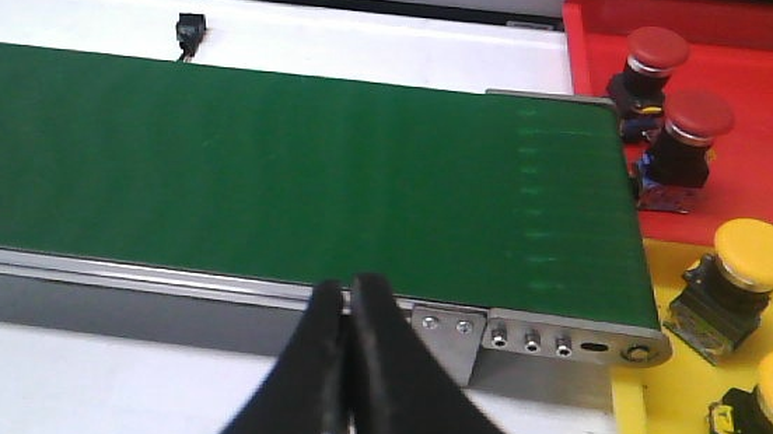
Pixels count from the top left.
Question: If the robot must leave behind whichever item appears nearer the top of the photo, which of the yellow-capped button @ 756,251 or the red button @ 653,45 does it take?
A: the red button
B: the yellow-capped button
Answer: B

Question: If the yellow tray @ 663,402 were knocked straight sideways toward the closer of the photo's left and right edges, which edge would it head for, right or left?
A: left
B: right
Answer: B

